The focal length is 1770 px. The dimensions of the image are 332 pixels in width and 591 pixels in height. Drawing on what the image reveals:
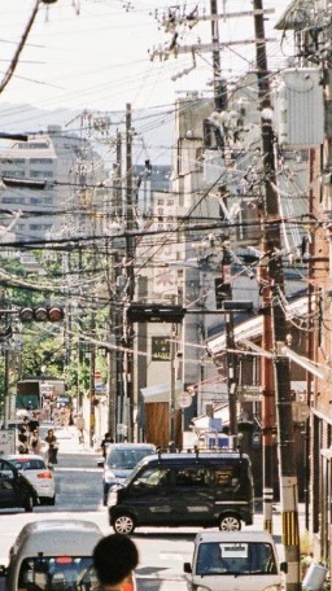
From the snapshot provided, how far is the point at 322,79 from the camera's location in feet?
85.9

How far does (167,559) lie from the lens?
46214mm

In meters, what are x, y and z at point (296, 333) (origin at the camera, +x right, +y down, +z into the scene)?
(4.46, 1.31, 60.93)

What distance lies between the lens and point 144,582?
41296 mm

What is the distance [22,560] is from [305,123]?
30.7ft

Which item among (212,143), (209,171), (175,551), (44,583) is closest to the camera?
(44,583)

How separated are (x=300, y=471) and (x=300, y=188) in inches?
386

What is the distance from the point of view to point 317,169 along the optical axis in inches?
2108

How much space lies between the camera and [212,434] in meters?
65.6

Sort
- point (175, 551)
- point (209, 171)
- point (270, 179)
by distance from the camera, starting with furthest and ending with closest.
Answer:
point (209, 171)
point (175, 551)
point (270, 179)

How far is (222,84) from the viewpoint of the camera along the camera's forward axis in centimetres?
5267

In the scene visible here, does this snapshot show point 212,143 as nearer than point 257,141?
No

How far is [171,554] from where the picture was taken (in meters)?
47.4

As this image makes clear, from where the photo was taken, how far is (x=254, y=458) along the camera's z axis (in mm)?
67531

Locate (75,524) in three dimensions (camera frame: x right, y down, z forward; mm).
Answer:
(-1599, 4062, 31332)

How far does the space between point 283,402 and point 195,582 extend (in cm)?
767

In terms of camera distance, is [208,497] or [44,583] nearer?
[44,583]

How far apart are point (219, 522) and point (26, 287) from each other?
1700 centimetres

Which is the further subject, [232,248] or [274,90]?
[232,248]

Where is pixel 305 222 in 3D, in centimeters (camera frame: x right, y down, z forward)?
(239, -125, 3064)

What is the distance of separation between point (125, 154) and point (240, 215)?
12.7 metres

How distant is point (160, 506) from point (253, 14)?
1600 cm

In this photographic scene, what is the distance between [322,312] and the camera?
44716 mm
